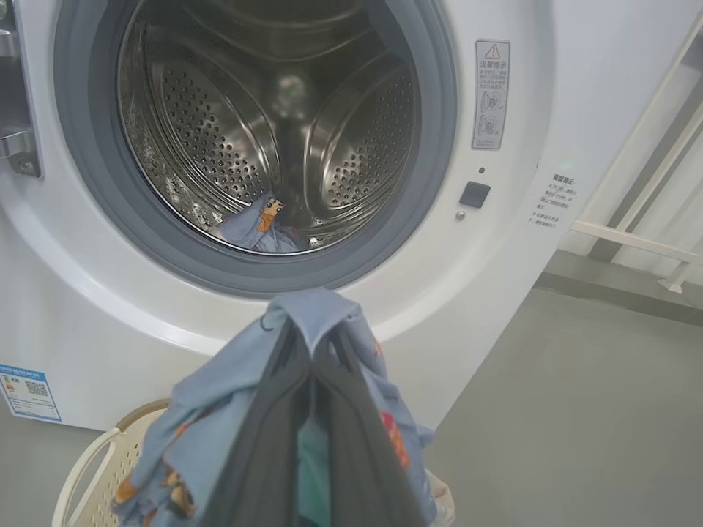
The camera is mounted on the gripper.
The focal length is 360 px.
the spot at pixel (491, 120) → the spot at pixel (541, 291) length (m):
1.03
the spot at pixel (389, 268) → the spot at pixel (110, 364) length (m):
0.34
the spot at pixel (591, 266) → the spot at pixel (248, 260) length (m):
1.41
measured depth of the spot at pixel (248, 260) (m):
0.40
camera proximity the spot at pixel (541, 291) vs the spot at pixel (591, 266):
spot at pixel (541, 291)
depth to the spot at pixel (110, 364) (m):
0.40
